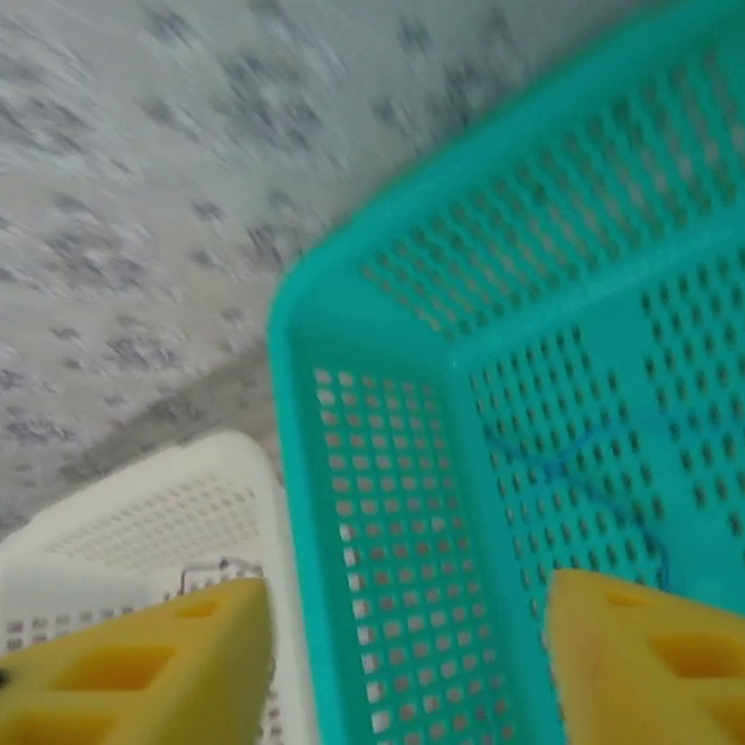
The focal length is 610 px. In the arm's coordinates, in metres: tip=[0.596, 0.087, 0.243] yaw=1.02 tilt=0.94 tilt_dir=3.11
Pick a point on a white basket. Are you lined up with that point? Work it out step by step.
White basket: at (165, 528)
Where the gripper would land, going straight down: (686, 585)
Offset right in the image: about -0.278 m
Offset up in the image: about 0.037 m
Image right, in the arm's axes = (cos(yaw), sin(yaw)) = (cos(1.02), sin(1.02)) = (0.523, 0.852)
Image up, in the arm's axes = (-sin(yaw), cos(yaw)) = (-0.852, 0.523)
Move = offset right * image right + offset up * image up = -0.278 * (0.523, 0.852) + 0.037 * (-0.852, 0.523) = (-0.177, -0.218) m
Target = tip + move = (0.596, 0.087) + (-0.177, -0.218) = (0.419, -0.131) m
Length of the move = sqrt((-0.177)^2 + (-0.218)^2) = 0.281 m
Lined up (within 0.02 m)? 0.281 >= 0.02, so no
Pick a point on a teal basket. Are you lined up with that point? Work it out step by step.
Teal basket: at (599, 342)
Where the gripper would land, going straight down: (686, 585)
Offset right in the image: about -0.021 m
Offset up in the image: about 0.114 m
Image right, in the arm's axes = (cos(yaw), sin(yaw)) = (cos(1.02), sin(1.02)) = (0.523, 0.852)
Image up, in the arm's axes = (-sin(yaw), cos(yaw)) = (-0.852, 0.523)
Move = offset right * image right + offset up * image up = -0.021 * (0.523, 0.852) + 0.114 * (-0.852, 0.523) = (-0.108, 0.042) m
Target = tip + move = (0.596, 0.087) + (-0.108, 0.042) = (0.488, 0.129) m
Length of the move = sqrt((-0.108)^2 + 0.042^2) = 0.116 m
Lined up (within 0.02 m)? 0.116 >= 0.02, so no
